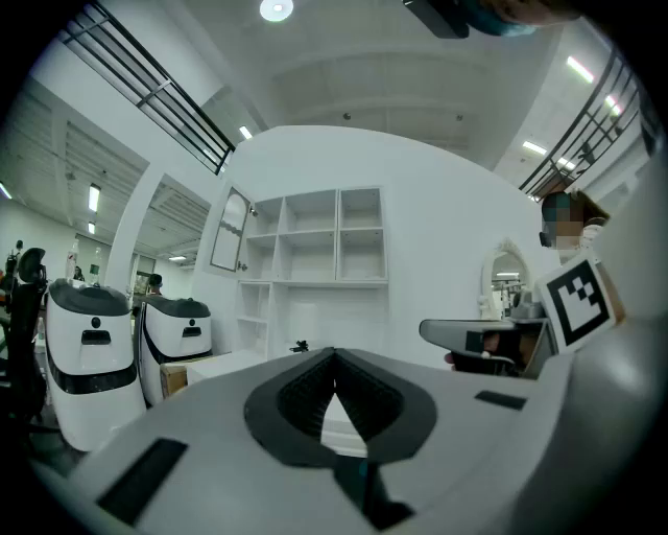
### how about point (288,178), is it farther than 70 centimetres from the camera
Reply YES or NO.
YES

